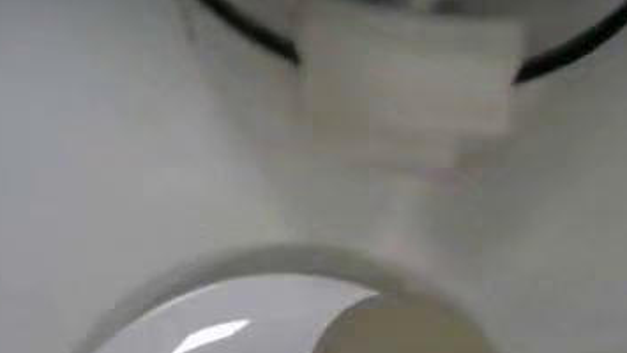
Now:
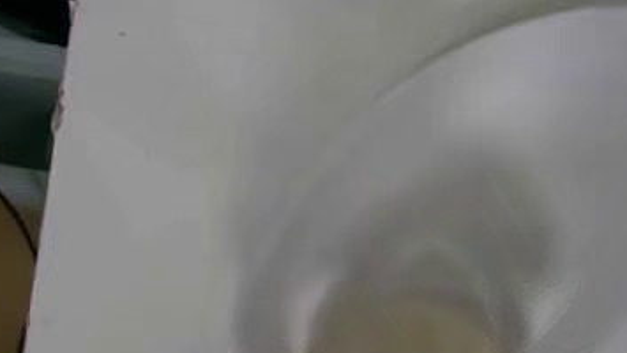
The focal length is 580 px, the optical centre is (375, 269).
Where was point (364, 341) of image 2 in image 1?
out of view
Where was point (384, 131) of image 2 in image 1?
out of view
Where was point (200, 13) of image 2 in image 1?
out of view
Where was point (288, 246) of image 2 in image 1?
out of view
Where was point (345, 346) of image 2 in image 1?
out of view
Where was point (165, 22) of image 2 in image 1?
out of view
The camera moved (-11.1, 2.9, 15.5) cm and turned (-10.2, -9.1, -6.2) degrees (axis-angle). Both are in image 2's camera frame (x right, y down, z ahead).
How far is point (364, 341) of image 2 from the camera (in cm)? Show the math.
Same point in image 1: out of view, so can't triangulate
Depth ≈ 24.8 cm
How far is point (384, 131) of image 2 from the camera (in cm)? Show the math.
Same point in image 1: out of view, so can't triangulate
Depth ≈ 22.5 cm
